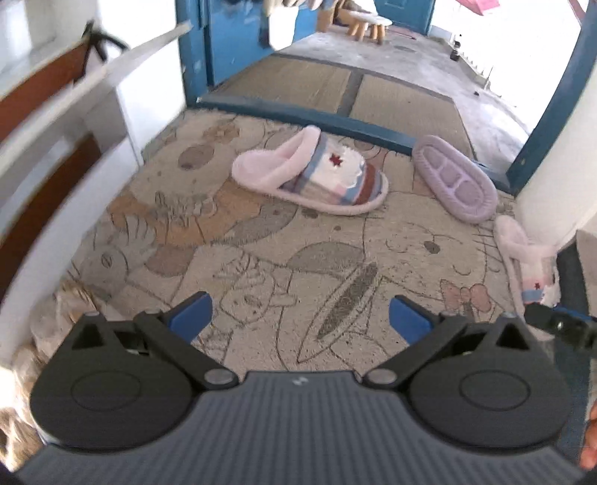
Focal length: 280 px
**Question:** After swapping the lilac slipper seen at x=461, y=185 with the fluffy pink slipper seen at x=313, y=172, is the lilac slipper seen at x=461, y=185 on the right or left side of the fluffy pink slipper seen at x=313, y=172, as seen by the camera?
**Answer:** left

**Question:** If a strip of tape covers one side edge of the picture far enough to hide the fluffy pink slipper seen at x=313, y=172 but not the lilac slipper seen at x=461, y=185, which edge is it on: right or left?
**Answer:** left

